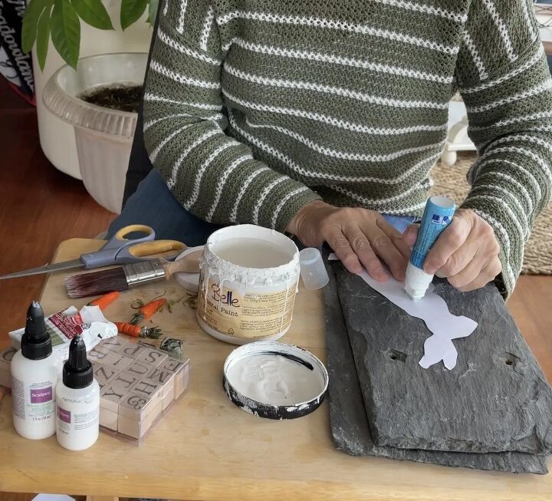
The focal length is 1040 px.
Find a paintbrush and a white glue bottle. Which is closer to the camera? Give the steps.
Paintbrush: pixel (129, 275), depth ≈ 110.8 cm
White glue bottle: pixel (35, 379), depth ≈ 88.9 cm
Comparison: 88.9 < 110.8
Closer to the camera: white glue bottle
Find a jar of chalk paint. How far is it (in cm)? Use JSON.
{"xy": [248, 285], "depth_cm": 100.1}
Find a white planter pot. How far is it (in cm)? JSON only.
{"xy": [97, 120], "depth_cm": 196.5}
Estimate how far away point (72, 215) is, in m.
2.417
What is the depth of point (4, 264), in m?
2.171
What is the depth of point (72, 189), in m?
2.561
